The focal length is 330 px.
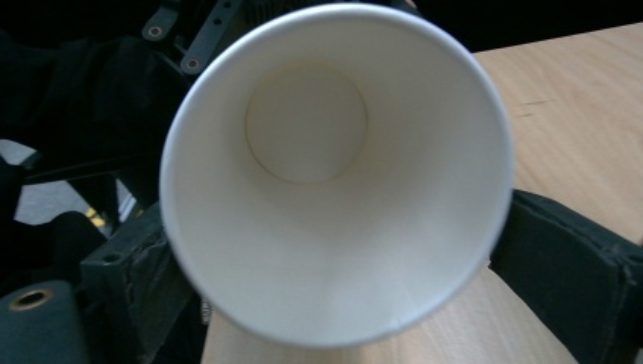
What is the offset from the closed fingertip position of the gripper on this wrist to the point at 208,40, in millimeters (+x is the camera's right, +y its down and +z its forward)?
(-57, -69, 27)

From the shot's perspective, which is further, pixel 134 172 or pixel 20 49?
pixel 134 172

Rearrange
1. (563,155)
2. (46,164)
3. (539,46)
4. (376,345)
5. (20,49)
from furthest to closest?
(539,46)
(46,164)
(20,49)
(563,155)
(376,345)

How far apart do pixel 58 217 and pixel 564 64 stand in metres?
0.579

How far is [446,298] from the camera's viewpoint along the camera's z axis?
7.3 centimetres

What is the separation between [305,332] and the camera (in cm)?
7.0

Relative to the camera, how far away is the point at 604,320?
59 millimetres

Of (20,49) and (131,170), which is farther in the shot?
(131,170)

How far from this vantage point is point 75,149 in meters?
0.361

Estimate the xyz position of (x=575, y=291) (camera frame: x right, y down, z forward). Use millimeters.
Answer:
(50, 21, 64)

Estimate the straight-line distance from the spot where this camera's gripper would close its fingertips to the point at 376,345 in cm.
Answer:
12.2

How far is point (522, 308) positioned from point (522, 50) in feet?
1.251

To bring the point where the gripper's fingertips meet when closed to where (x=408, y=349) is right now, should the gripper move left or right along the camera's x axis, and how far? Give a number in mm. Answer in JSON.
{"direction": "right", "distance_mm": 42}

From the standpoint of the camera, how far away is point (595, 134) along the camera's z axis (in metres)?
0.292

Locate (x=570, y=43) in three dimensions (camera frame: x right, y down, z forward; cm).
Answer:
(32.9, -18.3, 42.8)

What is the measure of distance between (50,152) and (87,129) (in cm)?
6.8

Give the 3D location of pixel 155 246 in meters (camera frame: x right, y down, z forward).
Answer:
(-0.032, 0.012, 0.064)

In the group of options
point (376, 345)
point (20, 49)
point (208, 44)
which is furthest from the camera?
point (20, 49)

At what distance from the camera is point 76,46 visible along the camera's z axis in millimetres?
324

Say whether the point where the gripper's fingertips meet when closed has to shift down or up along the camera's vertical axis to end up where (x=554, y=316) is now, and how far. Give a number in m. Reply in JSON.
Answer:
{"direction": "down", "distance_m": 0.020}

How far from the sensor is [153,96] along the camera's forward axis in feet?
1.018

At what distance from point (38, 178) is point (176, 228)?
45.1cm

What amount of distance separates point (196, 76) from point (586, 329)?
0.144 m

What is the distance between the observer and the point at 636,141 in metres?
0.276

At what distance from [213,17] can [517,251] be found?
0.145 metres

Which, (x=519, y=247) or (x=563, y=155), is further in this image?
(x=563, y=155)

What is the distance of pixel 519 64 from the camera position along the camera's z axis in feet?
1.346
